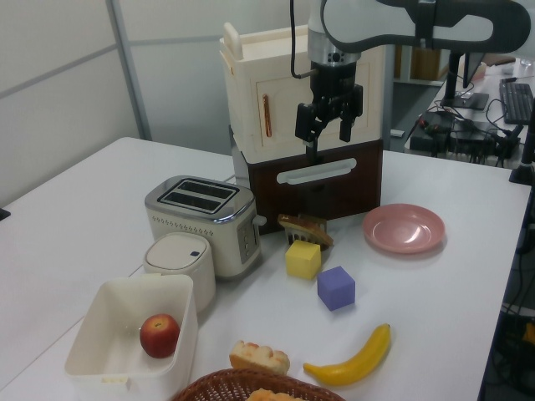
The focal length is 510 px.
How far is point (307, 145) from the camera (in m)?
0.892
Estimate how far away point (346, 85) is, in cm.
83.5
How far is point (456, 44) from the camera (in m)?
0.608
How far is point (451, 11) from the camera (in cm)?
59.2
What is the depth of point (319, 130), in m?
0.876
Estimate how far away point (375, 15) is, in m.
0.634
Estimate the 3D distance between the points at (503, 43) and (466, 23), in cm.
4.7
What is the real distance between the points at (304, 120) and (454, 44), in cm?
29.4
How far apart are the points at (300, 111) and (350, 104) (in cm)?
13.6
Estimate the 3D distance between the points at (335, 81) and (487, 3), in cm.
28.9
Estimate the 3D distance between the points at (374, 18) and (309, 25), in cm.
18.5
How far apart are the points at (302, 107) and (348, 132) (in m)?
0.137
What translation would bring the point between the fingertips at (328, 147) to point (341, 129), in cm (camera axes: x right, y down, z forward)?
2.6, -3.5, 1.8
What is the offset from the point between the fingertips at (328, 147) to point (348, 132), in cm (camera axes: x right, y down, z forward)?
3.7, -2.9, 0.8
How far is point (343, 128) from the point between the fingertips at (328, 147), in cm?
4.8
